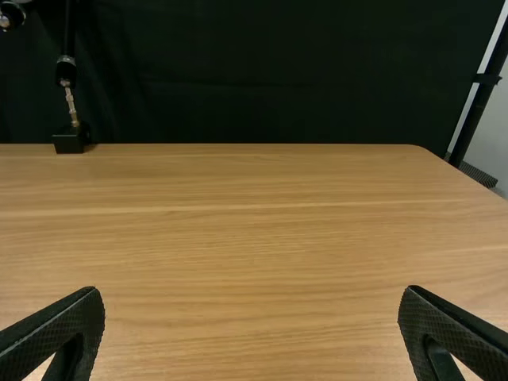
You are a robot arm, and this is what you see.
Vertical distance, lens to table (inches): 9.2
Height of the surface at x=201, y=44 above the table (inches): 6.7
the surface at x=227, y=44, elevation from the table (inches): 6.8
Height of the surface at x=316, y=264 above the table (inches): 0.0
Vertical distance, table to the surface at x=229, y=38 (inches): 7.2
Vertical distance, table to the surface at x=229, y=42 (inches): 6.9
